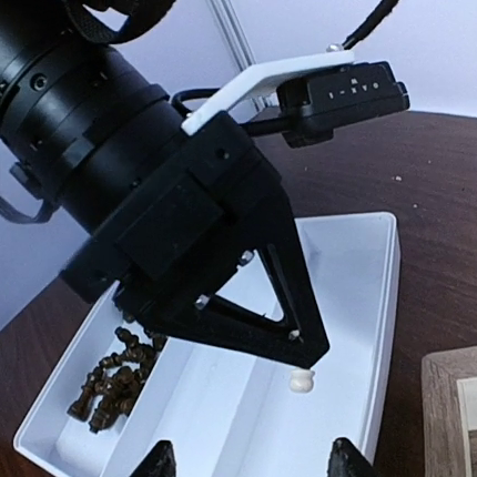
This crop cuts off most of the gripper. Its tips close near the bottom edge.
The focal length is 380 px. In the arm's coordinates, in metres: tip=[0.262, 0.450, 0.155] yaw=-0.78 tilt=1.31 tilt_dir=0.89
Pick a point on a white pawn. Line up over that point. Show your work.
White pawn: at (302, 376)
Going straight down, the gripper lands: below the picture
Error right in the picture ≈ 0.006 m
Error up in the picture ≈ 0.052 m
Picture right, in the arm's axes = (cos(yaw), sin(yaw)) = (cos(-0.78), sin(-0.78)) = (0.711, -0.703)
Picture up, in the arm's axes = (-sin(yaw), cos(yaw)) = (0.703, 0.711)
Move = error right · picture right + error up · picture up = 0.006 · (0.711, -0.703) + 0.052 · (0.703, 0.711) = (0.041, 0.033) m
Target = tip + move = (0.262, 0.450) + (0.041, 0.033) = (0.303, 0.483) m
Length of the move = √(0.041² + 0.033²) = 0.053 m
Lined up before the move (within 0.02 m)? 0.053 ≥ 0.02, so no
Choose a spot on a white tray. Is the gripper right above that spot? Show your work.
White tray: at (253, 439)
Going straight down, the gripper lands: below the picture
Error right in the picture ≈ -0.053 m
Error up in the picture ≈ 0.067 m
Picture right, in the arm's axes = (cos(yaw), sin(yaw)) = (cos(-0.78), sin(-0.78)) = (0.711, -0.703)
Picture up, in the arm's axes = (-sin(yaw), cos(yaw)) = (0.703, 0.711)
Move = error right · picture right + error up · picture up = -0.053 · (0.711, -0.703) + 0.067 · (0.703, 0.711) = (0.009, 0.085) m
Target = tip + move = (0.262, 0.450) + (0.009, 0.085) = (0.271, 0.535) m
Length of the move = √(0.009² + 0.085²) = 0.085 m
Lined up (within 0.02 m)? 0.085 ≥ 0.02, so no
